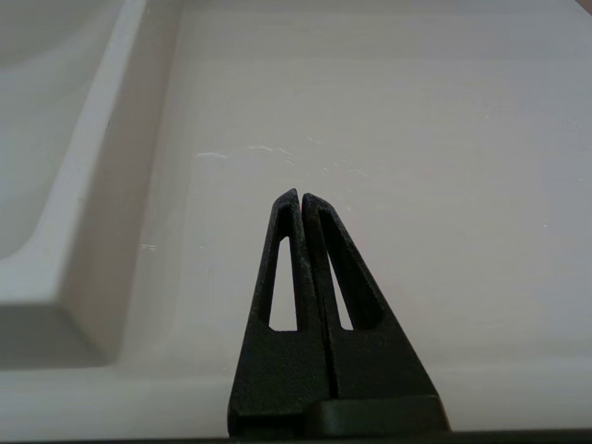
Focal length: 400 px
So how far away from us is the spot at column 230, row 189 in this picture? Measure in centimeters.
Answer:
24.0 centimeters
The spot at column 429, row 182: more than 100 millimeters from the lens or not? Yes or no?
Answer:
Yes
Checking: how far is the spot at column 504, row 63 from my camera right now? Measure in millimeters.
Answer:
326 millimeters
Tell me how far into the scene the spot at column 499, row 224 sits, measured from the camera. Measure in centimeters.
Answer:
23.4 centimeters
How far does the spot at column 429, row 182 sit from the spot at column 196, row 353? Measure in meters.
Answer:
0.168 meters
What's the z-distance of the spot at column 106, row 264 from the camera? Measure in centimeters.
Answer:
17.2 centimeters
